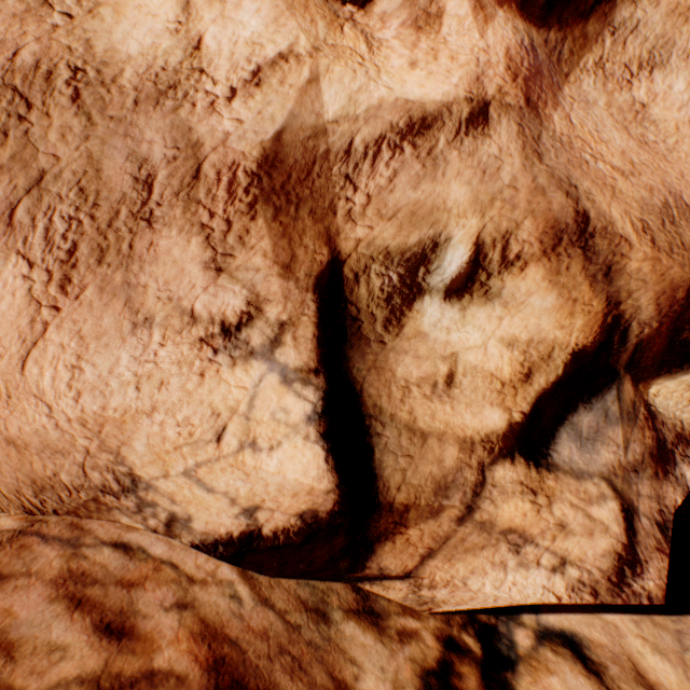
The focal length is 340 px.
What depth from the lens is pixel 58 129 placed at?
6.59 ft

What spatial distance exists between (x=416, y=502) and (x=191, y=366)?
1748mm

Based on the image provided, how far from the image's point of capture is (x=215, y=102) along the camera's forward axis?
2.20 metres

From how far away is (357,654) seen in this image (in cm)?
243

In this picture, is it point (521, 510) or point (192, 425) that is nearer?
point (192, 425)

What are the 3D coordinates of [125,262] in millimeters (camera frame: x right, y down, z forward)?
(-1335, -502, 2100)

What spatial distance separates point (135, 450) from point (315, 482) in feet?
3.84

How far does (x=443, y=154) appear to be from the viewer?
2.30 m

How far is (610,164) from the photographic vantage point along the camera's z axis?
2.68 m

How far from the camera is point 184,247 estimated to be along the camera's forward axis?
215cm

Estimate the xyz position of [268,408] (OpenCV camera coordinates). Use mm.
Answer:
(-484, 401, 2195)

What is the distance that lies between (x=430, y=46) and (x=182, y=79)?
5.62ft

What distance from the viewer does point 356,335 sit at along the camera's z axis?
8.11ft

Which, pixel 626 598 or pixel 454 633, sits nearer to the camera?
pixel 626 598

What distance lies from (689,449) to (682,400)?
441 millimetres

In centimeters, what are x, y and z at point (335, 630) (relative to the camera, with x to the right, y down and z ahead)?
(-7, 210, 254)

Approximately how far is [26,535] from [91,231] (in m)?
2.09

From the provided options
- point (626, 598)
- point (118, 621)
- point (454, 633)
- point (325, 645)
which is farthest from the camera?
point (454, 633)

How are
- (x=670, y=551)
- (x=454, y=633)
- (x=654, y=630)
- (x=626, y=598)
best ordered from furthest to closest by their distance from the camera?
(x=670, y=551), (x=654, y=630), (x=454, y=633), (x=626, y=598)

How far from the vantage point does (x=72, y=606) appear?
2.05m

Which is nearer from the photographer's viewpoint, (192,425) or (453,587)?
(192,425)

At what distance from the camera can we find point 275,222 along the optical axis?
226cm

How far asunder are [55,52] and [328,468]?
2.97 m
